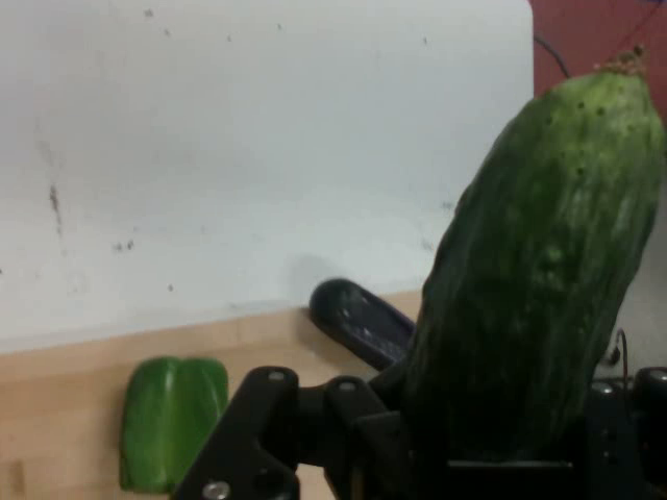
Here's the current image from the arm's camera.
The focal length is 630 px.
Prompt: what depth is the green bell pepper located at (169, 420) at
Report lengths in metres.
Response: 0.362

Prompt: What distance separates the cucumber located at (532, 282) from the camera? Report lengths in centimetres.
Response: 10.3

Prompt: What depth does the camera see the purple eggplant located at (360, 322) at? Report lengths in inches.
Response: 16.5

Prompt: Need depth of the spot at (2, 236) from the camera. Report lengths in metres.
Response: 0.454

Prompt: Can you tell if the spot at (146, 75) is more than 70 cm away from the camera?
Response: No.

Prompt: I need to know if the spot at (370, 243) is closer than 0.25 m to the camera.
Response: No.

